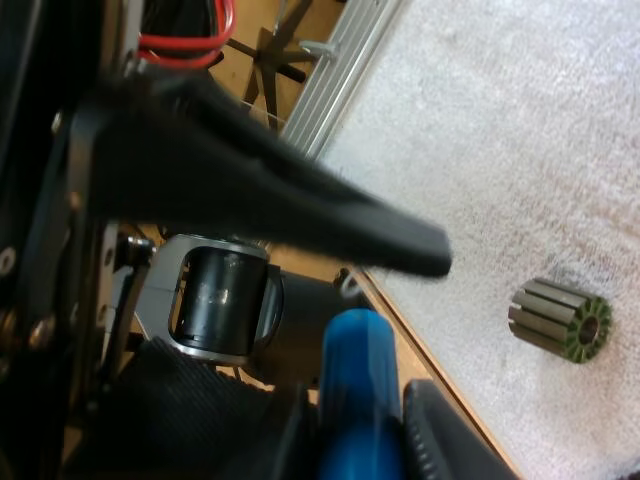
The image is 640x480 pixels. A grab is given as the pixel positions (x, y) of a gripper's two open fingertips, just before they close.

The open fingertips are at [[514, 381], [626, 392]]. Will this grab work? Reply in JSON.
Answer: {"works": false, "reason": "misses"}

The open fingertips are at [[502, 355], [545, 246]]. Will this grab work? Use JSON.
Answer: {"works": false, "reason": "slips"}

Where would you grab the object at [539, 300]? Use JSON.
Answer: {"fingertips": [[520, 281], [627, 366]]}

